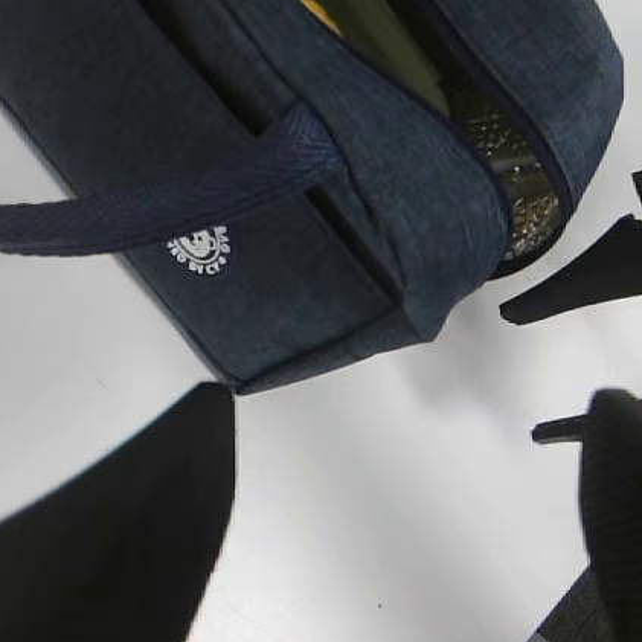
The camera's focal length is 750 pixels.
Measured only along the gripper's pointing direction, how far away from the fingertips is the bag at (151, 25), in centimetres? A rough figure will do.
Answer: 15 centimetres.
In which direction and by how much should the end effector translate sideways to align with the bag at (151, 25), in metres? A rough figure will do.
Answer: Left: 0.08 metres.
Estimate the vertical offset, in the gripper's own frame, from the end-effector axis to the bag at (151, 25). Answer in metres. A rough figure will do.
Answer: Up: 0.06 metres.
